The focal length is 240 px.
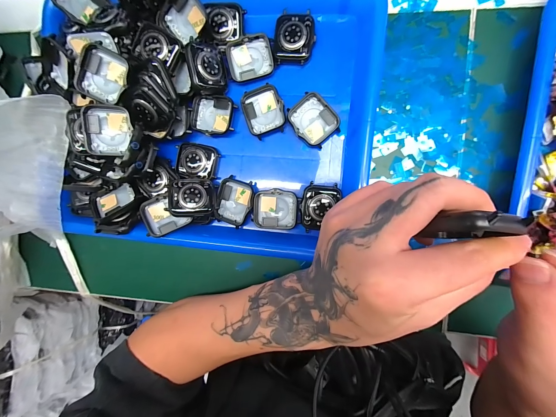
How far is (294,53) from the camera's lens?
227 mm

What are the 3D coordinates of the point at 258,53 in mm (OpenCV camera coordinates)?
(-19, -153, 236)

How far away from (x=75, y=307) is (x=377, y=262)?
3.236 ft

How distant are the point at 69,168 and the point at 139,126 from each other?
8.1 cm

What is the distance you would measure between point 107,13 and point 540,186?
41.3cm

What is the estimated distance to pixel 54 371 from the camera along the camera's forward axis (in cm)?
71.8

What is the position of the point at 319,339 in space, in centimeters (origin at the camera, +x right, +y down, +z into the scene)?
(2.8, 8.9, 16.3)

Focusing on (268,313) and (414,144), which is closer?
(268,313)

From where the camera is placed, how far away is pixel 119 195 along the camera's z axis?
0.25 m

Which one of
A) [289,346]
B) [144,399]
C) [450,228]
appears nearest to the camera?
[450,228]

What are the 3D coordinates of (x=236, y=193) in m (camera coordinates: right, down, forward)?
(-0.042, -0.015, 0.247)

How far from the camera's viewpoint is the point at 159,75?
21.6cm

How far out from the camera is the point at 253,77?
24.0 cm

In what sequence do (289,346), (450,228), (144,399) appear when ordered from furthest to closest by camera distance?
(144,399), (289,346), (450,228)

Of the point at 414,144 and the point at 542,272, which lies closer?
the point at 542,272

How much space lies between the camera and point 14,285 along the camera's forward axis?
0.29 meters

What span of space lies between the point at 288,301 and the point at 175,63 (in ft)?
0.77

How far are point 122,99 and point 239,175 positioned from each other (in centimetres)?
12.1

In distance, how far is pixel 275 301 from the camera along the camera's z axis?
7.23 inches

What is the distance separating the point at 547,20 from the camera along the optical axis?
18.7cm

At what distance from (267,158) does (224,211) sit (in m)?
0.07

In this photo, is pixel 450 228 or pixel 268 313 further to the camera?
pixel 268 313

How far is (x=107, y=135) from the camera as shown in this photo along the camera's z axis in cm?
21.7
